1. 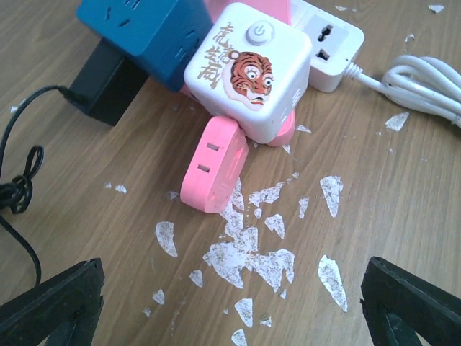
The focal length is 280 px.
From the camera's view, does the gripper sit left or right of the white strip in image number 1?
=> left
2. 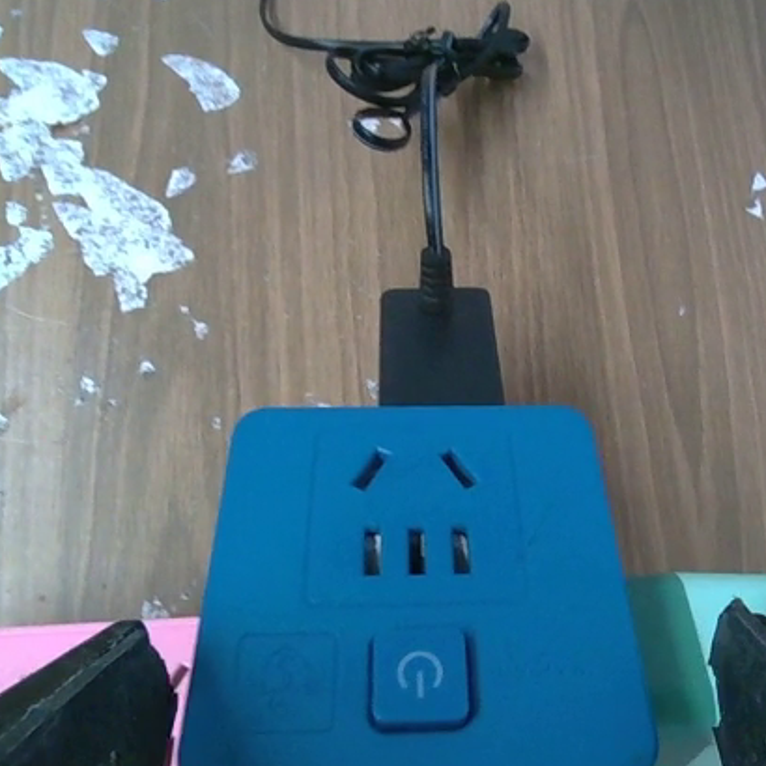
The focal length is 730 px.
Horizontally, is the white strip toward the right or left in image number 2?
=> left
